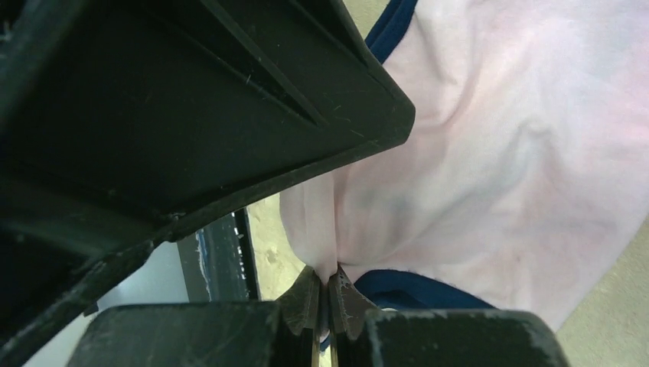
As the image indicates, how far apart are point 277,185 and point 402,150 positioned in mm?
76

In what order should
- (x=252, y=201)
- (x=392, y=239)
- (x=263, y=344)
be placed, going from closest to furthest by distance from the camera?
(x=263, y=344) < (x=252, y=201) < (x=392, y=239)

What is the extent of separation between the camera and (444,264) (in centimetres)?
14.9

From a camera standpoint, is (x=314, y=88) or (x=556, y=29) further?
(x=556, y=29)

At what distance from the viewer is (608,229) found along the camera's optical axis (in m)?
0.13

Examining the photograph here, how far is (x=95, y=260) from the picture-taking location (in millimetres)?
48

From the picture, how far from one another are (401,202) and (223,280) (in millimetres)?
259

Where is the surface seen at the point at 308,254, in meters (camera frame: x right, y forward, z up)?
(-0.009, 0.132, -0.027)

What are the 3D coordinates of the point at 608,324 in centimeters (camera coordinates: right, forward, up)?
(12.3, 14.4, -6.0)

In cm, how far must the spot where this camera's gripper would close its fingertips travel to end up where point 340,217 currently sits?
2.4

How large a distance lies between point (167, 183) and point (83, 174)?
0.01 meters

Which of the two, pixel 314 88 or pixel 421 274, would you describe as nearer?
pixel 314 88

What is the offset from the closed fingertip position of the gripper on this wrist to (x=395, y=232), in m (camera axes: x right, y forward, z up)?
(0.030, -0.002, 0.016)

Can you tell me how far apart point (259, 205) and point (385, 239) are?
6.25 inches

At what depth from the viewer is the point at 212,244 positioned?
1.102 ft

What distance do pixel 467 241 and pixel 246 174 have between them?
0.364ft

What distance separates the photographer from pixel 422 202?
138 millimetres

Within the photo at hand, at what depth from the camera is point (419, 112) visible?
0.13 metres

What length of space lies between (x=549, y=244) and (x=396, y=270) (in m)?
0.06

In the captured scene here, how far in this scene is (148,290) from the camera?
47.3 centimetres

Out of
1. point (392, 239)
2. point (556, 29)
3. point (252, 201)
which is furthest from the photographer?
point (392, 239)

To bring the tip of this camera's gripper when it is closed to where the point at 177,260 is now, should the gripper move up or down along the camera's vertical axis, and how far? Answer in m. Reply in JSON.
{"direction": "down", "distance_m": 0.050}

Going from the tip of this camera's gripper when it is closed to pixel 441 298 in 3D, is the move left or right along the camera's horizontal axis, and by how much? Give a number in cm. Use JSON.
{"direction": "right", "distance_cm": 5.5}

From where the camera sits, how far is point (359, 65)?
8.3cm

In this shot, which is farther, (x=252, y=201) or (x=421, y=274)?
(x=421, y=274)

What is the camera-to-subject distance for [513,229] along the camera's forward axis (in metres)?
0.14

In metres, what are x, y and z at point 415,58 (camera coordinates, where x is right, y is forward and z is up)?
(0.033, 0.128, 0.050)
